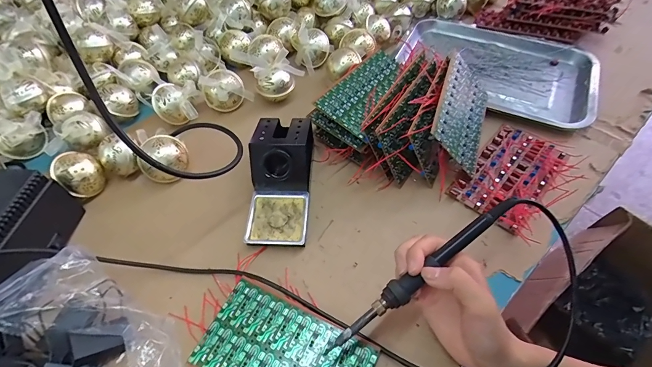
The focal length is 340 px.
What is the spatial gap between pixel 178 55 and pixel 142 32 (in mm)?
79

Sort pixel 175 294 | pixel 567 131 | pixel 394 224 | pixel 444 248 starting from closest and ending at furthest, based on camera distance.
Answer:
pixel 444 248 → pixel 175 294 → pixel 394 224 → pixel 567 131

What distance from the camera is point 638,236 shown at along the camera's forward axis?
82.4 centimetres

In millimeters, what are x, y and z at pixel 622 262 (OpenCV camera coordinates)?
(754, 200, 872)

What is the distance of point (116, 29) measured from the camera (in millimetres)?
549

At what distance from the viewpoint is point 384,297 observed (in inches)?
11.71

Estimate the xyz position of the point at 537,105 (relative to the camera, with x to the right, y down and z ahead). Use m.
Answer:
(0.324, -0.119, 0.524)

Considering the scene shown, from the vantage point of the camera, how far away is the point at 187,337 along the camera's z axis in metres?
0.349

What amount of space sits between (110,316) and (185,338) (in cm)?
7.4

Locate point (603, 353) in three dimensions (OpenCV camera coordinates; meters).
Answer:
(0.712, 0.437, 0.878)

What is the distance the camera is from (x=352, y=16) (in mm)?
611

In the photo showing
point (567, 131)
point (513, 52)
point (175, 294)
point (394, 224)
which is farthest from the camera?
point (513, 52)

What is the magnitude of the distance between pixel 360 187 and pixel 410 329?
18.0 centimetres

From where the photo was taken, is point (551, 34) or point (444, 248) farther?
point (551, 34)

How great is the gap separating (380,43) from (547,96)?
0.280 metres

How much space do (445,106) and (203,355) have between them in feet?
1.238

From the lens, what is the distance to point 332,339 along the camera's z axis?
33.1 centimetres

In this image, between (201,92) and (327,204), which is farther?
(201,92)

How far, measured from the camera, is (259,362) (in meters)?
0.323

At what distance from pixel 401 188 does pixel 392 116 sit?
9.4 cm

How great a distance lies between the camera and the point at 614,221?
853 millimetres

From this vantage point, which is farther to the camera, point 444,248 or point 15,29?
point 15,29

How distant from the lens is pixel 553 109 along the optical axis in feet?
1.719
